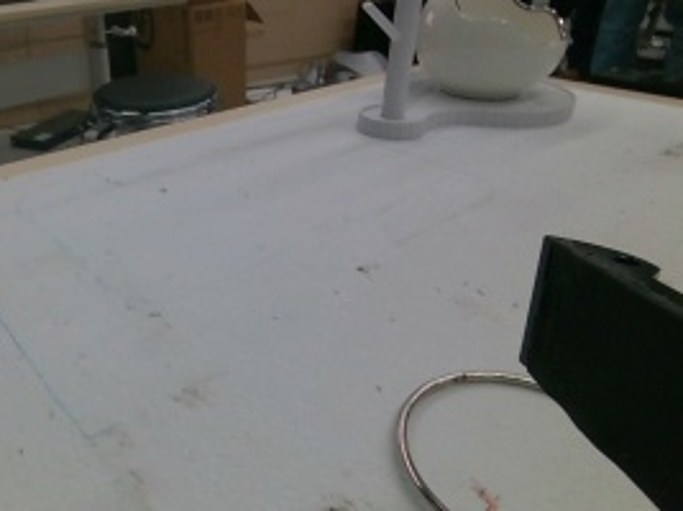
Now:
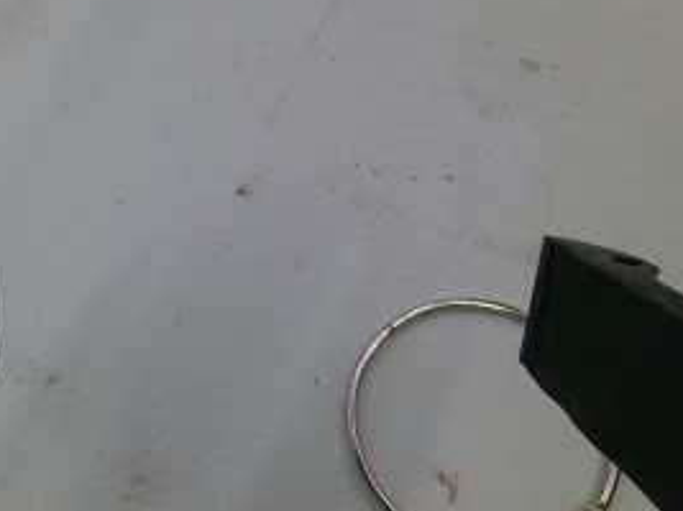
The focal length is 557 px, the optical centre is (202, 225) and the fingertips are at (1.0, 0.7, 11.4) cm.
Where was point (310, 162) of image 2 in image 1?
[426, 271]
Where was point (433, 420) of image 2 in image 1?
[484, 450]
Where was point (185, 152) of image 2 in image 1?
[325, 239]
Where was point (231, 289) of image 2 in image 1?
[328, 315]
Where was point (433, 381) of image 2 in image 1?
[492, 424]
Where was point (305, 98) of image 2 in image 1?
[435, 240]
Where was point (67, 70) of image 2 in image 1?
[257, 181]
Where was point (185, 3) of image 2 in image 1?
[359, 177]
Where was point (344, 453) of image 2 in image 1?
[389, 442]
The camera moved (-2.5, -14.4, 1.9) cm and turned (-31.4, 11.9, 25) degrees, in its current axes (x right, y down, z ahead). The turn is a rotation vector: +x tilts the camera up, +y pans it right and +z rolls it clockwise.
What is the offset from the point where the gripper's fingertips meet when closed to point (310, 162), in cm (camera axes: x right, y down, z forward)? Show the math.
In image 1: (426, 271)
Lens distortion: small
Without the rotation = (426, 271) rotated by (31.4, -11.9, -25) degrees = (252, -127)
Disparity in y = -127 - 162 = -289 px
Pixels from centre = -127 - 225 = -352 px
Depth = (focal length * move down - pixels from centre * move ahead) / disparity = (557 * (-14.4) - (-352) * 1.9) / (-289) = (-8020.8 - (-668.8)) / (-289) = -7352 / (-289) = 25.4 cm
Right of the camera = (x - centre x) * depth / focal length = (310 - 202) * 25.4 / 557 = 4.9 cm
Down from the camera = (y - centre y) * depth / focal length = (162 - 225) * 25.4 / 557 = -2.9 cm
From the fingertips = (right, down, depth) - fingertips = (4.9, -2.9, 25.4) - (1.0, 0.7, 11.4) = (3.9, -3.6, 14.0) cm
Is that point where the fingertips would close? no
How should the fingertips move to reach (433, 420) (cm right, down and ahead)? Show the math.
In image 1: (484, 450)
Lens distortion: small
Without the rotation = (484, 450) rotated by (31.4, -11.9, -25) degrees = (347, 33)
Disparity in y = 33 - 420 = -387 px
Pixels from centre = 33 - 225 = -192 px
Depth = (focal length * move down - pixels from centre * move ahead) / disparity = (557 * (-14.4) - (-192) * 1.9) / (-387) = (-8020.8 - (-364.8)) / (-387) = -7656 / (-387) = 19.8 cm
Right of the camera = (x - centre x) * depth / focal length = (433 - 202) * 19.8 / 557 = 8.2 cm
Down from the camera = (y - centre y) * depth / focal length = (420 - 225) * 19.8 / 557 = 6.9 cm
From the fingertips = (right, down, depth) - fingertips = (8.2, 6.9, 19.8) - (1.0, 0.7, 11.4) = (7.2, 6.2, 8.4) cm
Is that point where the fingertips would close? no
